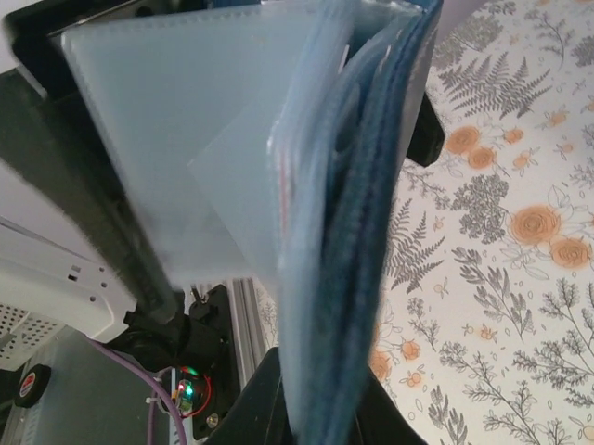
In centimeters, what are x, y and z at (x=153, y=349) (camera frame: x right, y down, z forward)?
(-15.4, 13.7, 43.3)

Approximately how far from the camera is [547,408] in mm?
282

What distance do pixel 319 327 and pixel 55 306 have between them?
1.277 feet

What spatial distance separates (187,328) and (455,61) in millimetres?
497

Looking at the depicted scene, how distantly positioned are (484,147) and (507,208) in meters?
0.088

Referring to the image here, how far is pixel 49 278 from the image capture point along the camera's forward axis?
0.368 meters

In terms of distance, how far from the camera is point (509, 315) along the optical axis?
0.330 metres

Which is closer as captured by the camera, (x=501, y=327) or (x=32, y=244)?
(x=501, y=327)

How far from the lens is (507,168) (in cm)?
40.5

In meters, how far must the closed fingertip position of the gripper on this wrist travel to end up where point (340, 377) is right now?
0.028

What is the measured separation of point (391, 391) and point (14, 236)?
36.7 cm

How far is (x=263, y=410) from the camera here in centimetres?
6.4

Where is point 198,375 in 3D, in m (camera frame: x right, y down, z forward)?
(-0.121, 0.189, 0.491)

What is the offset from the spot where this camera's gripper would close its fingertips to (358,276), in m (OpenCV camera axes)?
(0.005, -0.025, -0.026)

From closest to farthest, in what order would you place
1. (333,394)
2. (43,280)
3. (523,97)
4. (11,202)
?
(333,394)
(43,280)
(523,97)
(11,202)

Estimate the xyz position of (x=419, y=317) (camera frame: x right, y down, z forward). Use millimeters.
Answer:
(119, 92, 380)

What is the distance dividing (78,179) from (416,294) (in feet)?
1.140

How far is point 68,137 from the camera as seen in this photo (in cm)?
11.2

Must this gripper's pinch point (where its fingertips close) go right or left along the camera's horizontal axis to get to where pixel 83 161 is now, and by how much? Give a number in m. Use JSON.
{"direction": "left", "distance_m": 0.064}

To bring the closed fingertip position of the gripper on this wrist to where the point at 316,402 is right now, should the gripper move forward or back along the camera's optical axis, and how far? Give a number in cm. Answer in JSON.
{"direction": "back", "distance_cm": 2.8}

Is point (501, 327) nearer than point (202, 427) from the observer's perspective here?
Yes

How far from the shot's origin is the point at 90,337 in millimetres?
410

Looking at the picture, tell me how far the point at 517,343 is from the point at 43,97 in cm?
34.8

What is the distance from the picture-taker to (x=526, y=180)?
385 millimetres

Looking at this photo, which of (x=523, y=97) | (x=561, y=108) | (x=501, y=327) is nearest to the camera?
(x=501, y=327)

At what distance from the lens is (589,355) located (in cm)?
28.1

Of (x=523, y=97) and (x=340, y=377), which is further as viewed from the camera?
(x=523, y=97)
